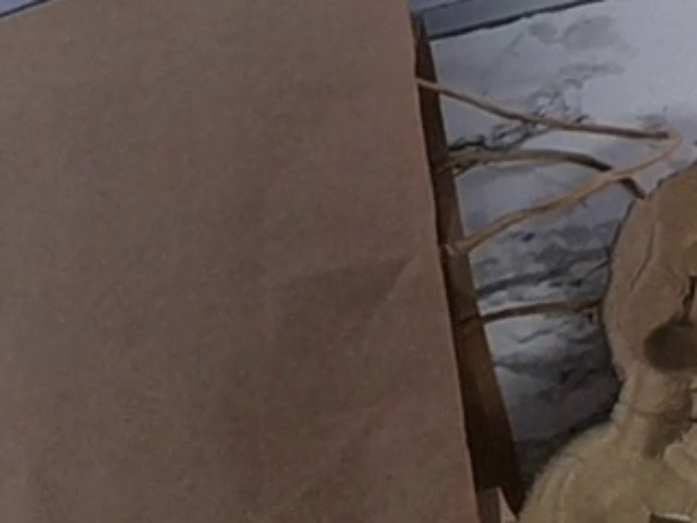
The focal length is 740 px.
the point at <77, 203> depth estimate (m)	0.243
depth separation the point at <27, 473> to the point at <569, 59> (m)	0.126
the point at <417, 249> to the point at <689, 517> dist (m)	0.146
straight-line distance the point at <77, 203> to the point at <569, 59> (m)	0.231
